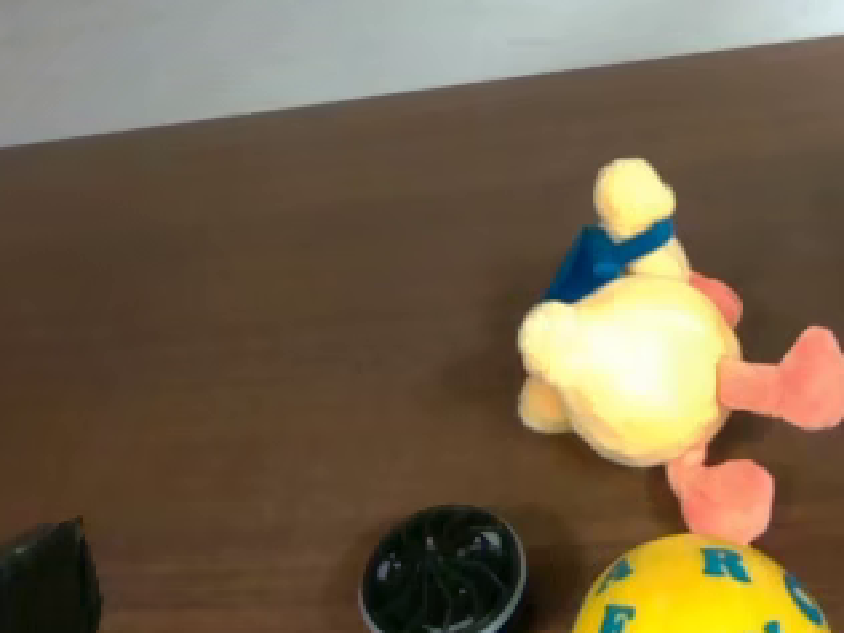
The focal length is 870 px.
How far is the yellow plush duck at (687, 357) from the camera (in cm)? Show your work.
Actual size ≈ 9.9 cm
Opposite edges: (562, 278), (797, 426)
Size in the image = √((797 - 562)² + (426 - 278)²) = 278 px
Depth = focal length · actual size / size in the image = 870 · 9.9 / 278 = 31.0 cm
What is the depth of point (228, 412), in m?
0.38
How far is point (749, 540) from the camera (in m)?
0.28
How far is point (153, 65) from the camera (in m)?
0.63
